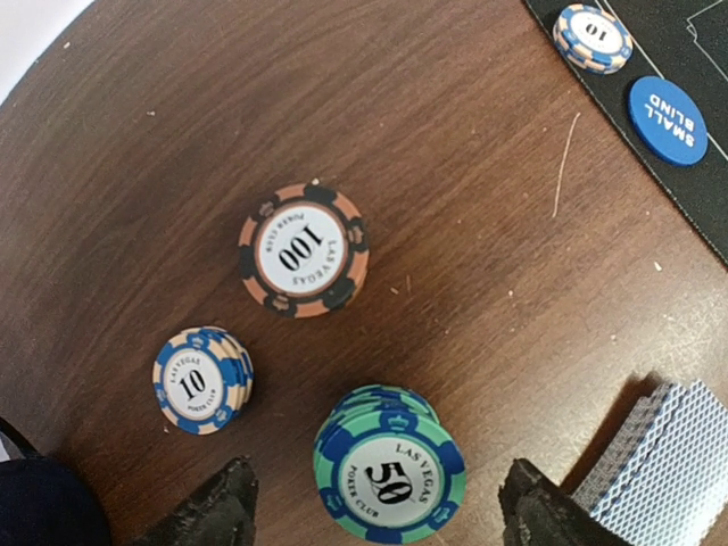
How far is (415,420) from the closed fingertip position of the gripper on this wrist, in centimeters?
2.1

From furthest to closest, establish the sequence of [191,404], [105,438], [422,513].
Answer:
1. [105,438]
2. [191,404]
3. [422,513]

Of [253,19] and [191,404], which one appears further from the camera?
[253,19]

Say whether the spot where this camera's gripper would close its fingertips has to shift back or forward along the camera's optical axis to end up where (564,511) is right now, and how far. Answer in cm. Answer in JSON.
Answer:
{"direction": "back", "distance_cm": 3.0}

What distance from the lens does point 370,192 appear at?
15.2cm

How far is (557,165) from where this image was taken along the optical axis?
14.5 centimetres

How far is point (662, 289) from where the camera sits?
0.134 meters

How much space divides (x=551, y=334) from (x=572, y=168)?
0.071 m

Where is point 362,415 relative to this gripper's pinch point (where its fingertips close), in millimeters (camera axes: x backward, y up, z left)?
(-2, 19, 4)

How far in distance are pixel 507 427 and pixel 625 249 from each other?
0.088m

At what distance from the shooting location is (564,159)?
5.70 inches

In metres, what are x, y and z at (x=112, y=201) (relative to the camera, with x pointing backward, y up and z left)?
(-0.167, 0.044, 0.139)

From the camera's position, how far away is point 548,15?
15.2cm

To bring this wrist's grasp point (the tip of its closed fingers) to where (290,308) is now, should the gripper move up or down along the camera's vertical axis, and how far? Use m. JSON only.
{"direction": "up", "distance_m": 0.046}

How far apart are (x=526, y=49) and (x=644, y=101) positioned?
6.3cm

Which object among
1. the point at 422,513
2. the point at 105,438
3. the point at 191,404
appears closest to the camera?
the point at 422,513

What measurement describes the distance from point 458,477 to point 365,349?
0.214 feet

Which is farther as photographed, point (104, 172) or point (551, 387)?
point (104, 172)

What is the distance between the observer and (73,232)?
168 millimetres

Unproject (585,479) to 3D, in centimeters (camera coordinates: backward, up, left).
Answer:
(-12.8, -8.0, -8.7)

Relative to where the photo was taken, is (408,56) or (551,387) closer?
(551,387)

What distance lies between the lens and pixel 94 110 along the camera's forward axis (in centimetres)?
17.8

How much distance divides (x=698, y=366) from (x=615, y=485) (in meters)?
0.069

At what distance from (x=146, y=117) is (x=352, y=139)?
120mm

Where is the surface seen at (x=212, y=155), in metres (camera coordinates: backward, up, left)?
(-0.162, 0.061, 0.076)

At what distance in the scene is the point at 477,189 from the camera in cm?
14.7

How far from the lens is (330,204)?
110 millimetres
